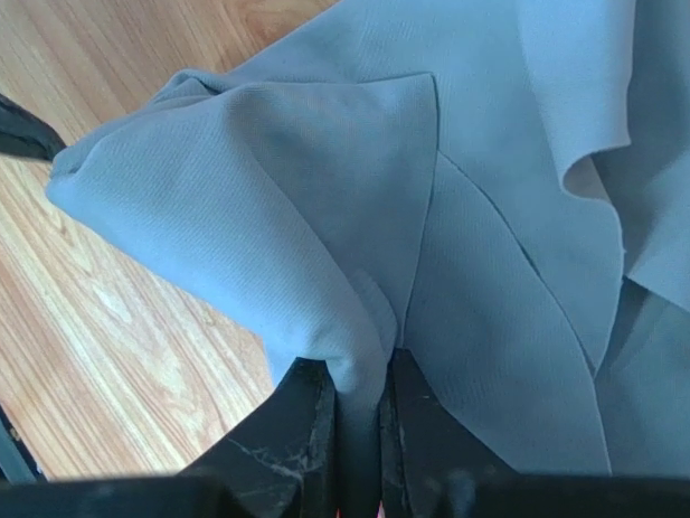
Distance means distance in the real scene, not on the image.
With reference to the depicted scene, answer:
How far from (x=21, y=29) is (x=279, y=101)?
4.71 inches

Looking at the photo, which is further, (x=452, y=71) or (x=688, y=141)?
(x=452, y=71)

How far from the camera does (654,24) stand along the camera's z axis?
4.35 inches

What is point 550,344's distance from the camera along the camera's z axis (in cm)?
12.7

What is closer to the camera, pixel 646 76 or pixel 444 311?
pixel 646 76

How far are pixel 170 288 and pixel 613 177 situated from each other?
0.389 ft

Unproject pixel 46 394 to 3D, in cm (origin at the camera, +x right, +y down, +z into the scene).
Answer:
(-9.7, 4.4, 23.6)

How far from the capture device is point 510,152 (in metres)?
0.128

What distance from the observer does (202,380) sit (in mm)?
191

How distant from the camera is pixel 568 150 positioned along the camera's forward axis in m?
0.107

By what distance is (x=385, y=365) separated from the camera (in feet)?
0.382

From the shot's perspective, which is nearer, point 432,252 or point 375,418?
point 375,418

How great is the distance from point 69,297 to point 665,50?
0.577 ft

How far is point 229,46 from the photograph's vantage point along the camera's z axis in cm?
16.5

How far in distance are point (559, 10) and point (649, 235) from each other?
0.125ft

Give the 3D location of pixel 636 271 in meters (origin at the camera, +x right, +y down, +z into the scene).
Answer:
(0.048, 0.002, 0.116)

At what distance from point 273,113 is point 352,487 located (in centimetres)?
6.3

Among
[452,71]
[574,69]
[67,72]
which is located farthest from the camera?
[67,72]

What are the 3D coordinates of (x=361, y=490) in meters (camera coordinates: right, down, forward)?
(0.003, 0.034, 0.106)

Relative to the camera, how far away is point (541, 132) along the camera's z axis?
124 mm

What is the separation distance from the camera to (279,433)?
9.5 centimetres

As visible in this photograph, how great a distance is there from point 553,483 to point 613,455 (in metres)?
0.102

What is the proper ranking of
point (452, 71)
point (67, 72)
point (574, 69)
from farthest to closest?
point (67, 72) > point (452, 71) > point (574, 69)
